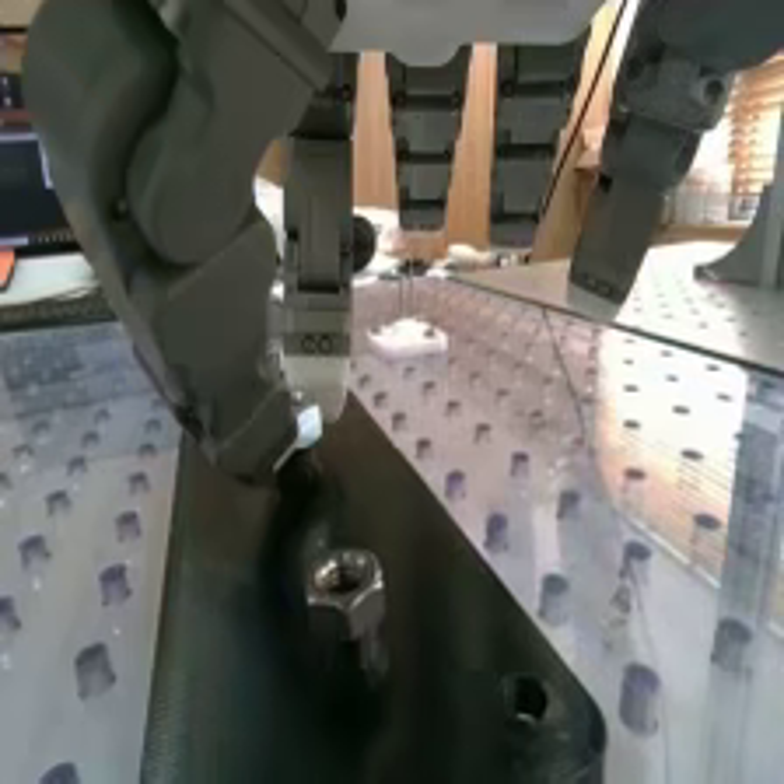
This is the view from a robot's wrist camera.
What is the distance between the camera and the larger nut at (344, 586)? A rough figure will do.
9 centimetres

